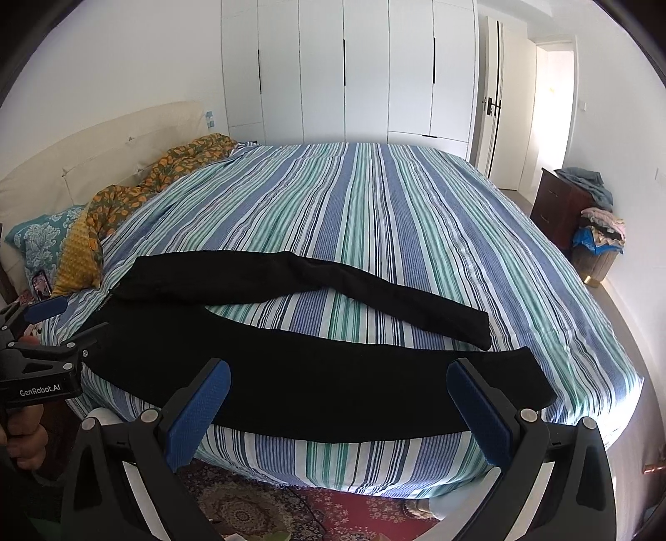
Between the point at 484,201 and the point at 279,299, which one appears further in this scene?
the point at 484,201

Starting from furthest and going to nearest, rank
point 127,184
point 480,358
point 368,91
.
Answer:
point 368,91 → point 127,184 → point 480,358

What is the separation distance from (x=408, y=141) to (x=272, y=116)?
130.1cm

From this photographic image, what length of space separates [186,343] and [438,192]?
0.94 meters

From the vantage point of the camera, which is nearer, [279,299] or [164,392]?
[164,392]

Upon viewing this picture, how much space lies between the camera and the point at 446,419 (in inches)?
11.02

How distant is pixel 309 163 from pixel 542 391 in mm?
1248

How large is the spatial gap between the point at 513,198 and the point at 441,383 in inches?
121.93

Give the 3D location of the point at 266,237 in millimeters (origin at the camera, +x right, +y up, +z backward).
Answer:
(-179, 123, -637)

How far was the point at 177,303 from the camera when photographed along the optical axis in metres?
0.45

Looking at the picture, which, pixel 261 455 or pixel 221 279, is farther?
pixel 221 279

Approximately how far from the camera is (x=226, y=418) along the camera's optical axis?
28.6 centimetres

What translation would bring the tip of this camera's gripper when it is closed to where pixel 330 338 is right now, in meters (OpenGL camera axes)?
(-0.010, -0.046, -0.265)

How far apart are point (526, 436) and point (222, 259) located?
603 mm

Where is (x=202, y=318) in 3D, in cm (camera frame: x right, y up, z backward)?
(-24.8, -6.1, -42.6)

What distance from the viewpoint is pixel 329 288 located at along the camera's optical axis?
1.522ft

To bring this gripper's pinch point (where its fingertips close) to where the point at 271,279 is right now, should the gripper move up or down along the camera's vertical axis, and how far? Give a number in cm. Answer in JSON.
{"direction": "up", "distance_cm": 4.8}

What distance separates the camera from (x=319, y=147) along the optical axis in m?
1.48

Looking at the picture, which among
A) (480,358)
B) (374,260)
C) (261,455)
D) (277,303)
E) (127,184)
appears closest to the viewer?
(261,455)

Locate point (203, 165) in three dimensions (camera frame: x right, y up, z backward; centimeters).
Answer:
(-67.0, 60.6, -107.0)

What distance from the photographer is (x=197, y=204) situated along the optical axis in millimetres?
828

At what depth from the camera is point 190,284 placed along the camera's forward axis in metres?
0.49

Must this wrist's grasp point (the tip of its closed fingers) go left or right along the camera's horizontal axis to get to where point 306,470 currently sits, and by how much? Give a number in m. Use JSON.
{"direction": "left", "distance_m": 0.039}

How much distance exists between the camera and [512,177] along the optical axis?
239.2cm

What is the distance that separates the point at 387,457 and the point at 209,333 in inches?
13.43

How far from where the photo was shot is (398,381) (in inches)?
13.05

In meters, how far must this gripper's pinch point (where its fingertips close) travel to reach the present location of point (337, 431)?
0.21
